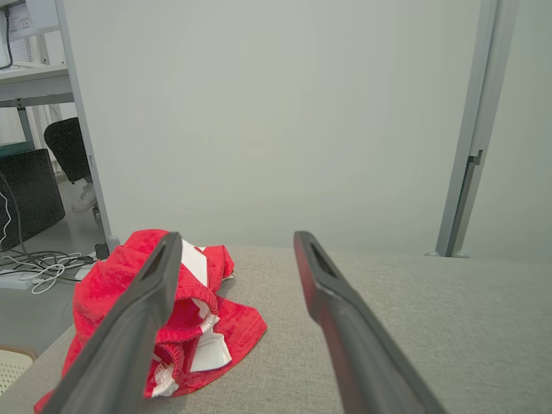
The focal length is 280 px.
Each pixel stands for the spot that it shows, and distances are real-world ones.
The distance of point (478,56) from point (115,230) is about 107 centimeters.
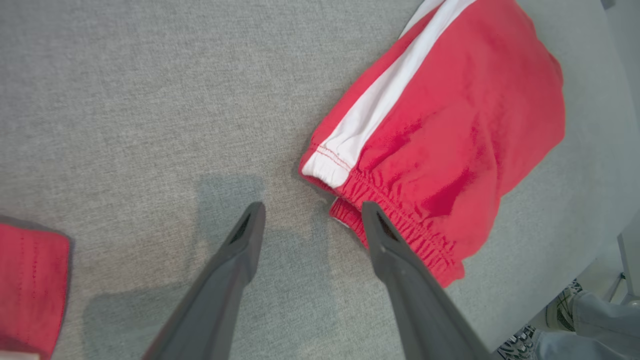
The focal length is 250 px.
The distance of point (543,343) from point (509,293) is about 65 centimeters.
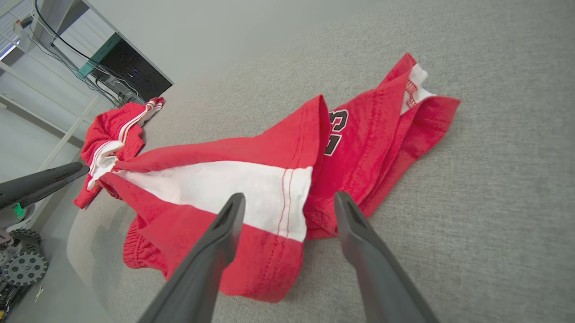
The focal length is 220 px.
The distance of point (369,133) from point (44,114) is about 231 centimeters.
